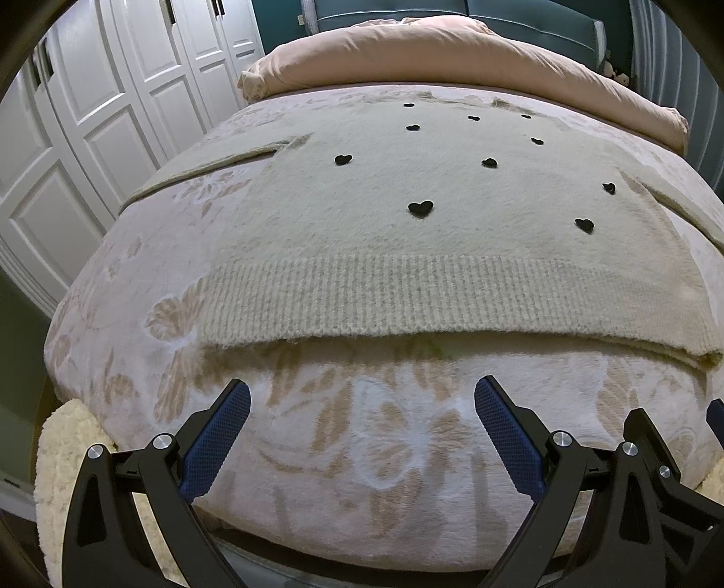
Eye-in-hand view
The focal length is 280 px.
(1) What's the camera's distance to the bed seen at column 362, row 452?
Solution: 12.6 cm or so.
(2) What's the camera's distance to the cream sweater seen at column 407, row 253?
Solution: 19.5 cm or so.
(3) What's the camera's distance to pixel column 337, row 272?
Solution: 19.1 cm or so.
